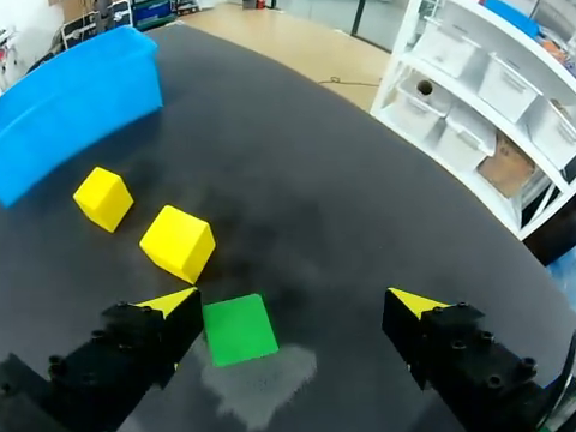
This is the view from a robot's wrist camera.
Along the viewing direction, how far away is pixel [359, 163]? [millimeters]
209 mm
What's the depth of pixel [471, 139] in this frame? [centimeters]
95.5 cm
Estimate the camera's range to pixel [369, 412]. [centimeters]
10.8 cm
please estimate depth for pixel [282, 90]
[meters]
0.260 m
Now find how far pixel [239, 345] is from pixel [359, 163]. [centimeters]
17.0 cm
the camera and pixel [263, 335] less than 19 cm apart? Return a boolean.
True
